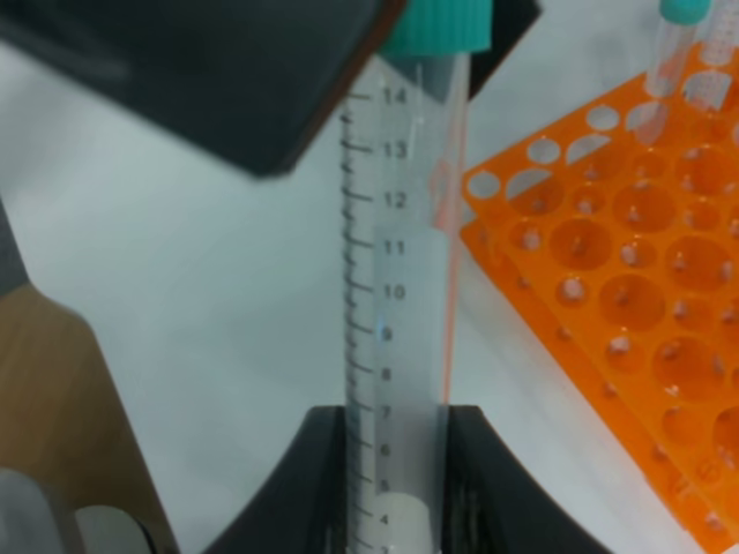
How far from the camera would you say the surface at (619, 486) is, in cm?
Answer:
about 33.0 centimeters
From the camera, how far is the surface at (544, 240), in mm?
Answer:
about 321 millimeters
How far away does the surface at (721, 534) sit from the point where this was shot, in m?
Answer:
about 0.279 meters
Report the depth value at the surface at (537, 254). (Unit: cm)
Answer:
about 31.8 centimeters
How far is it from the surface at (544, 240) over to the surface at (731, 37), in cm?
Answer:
about 13.6 centimeters
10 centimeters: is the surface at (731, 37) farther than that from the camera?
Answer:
yes
